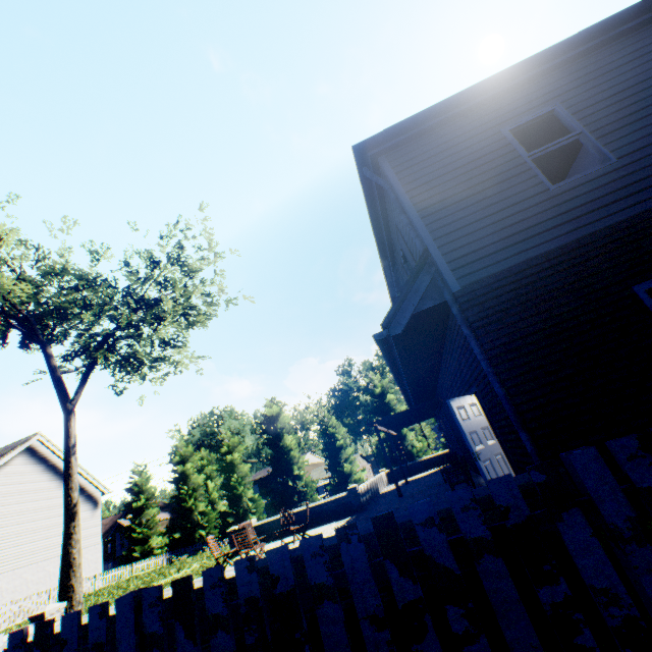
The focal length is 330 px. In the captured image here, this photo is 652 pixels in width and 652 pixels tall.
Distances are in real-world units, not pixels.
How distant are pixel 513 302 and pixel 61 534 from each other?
30082mm

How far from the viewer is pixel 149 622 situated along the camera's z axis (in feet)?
6.09

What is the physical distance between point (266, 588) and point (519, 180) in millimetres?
7359

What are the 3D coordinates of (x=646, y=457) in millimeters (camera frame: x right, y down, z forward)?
(1472, 606, 1498)

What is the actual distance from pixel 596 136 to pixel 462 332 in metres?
3.86

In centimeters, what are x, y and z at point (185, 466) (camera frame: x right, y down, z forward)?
(-1457, 1457, 3391)

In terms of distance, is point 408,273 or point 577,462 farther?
point 408,273

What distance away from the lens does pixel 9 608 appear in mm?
18016

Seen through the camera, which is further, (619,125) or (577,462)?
(619,125)

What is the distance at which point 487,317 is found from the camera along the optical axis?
4.90m

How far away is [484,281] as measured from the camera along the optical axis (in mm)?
5090

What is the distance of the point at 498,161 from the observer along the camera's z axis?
571 centimetres

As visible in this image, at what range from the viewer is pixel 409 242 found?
7000 millimetres

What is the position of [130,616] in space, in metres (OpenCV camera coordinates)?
(-1.13, 1.69, 1.89)

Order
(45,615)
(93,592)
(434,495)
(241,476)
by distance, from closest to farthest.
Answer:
1. (45,615)
2. (434,495)
3. (93,592)
4. (241,476)

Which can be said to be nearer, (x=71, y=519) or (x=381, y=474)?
(x=71, y=519)

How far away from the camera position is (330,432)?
1203 inches

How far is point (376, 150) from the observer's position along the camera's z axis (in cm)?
636

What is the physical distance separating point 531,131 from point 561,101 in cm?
139

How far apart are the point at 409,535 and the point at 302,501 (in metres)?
28.0

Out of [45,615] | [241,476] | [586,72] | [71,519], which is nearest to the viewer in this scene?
[586,72]

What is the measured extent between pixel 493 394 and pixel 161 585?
201 inches

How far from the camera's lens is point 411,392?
11.2 meters
